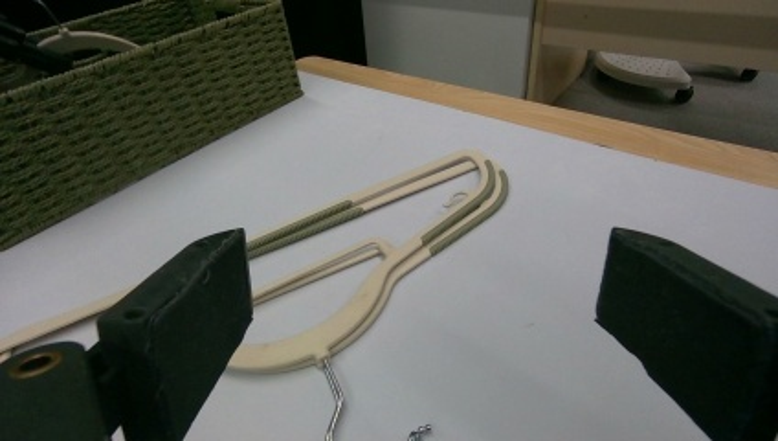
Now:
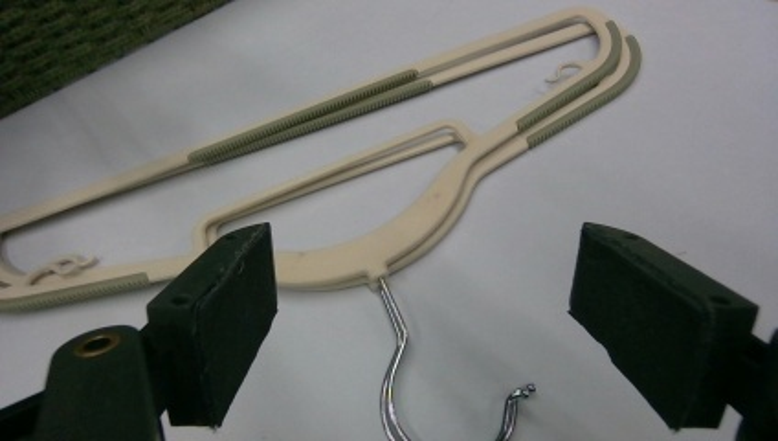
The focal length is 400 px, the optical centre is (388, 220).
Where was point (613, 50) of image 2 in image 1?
[489, 181]
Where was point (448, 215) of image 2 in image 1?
[373, 309]
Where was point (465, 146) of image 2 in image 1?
[385, 256]
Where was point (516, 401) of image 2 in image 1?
[418, 437]
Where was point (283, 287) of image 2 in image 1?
[252, 371]
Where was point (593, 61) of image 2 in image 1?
[475, 189]
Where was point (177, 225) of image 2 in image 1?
hidden
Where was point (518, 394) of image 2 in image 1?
[417, 430]
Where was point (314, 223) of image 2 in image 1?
[275, 321]
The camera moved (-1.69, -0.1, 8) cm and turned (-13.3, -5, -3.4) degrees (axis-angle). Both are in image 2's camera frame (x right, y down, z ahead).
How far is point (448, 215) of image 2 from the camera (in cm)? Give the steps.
In image 1: (373, 309)
Lens distortion: small
Without the rotation = (373, 309) rotated by (13.3, 5, 3.4) degrees = (406, 215)
Shift in x = 406 - 448 = -42 px
Pixels from centre = 406 - 388 = 18 px
Depth = (focal length * move right - pixels from centre * move ahead) / shift = (400 * (-1.69) - 18 * 8) / (-42) = (-676 - 144) / (-42) = -820 / (-42) = 19.5 cm
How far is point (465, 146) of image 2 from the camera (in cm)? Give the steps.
In image 1: (385, 256)
Lens distortion: small
Without the rotation = (385, 256) rotated by (13.3, 5, 3.4) degrees = (421, 163)
Shift in x = 421 - 465 = -44 px
Pixels from centre = 421 - 388 = 33 px
Depth = (focal length * move right - pixels from centre * move ahead) / shift = (400 * (-1.69) - 33 * 8) / (-44) = (-676 - 264) / (-44) = -940 / (-44) = 21.4 cm
